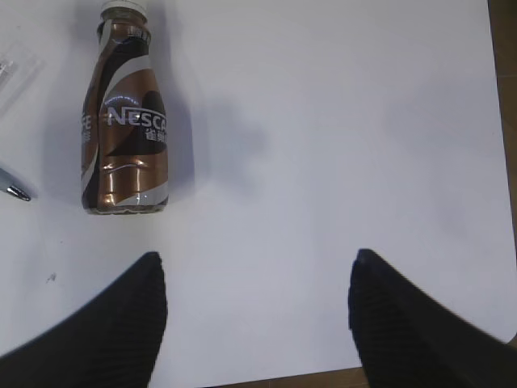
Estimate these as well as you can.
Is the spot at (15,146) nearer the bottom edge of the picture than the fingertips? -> No.
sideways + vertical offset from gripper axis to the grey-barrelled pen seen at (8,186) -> Aligning the claw with the grey-barrelled pen seen at (8,186) in the gripper's own frame takes 18.1 centimetres to the left and 5.5 centimetres down.
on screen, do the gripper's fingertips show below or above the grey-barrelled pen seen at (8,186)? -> The gripper's fingertips appear below the grey-barrelled pen seen at (8,186) in the 2D image.
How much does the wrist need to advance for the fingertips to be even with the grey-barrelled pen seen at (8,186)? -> The grey-barrelled pen seen at (8,186) is 17.4 centimetres ahead.
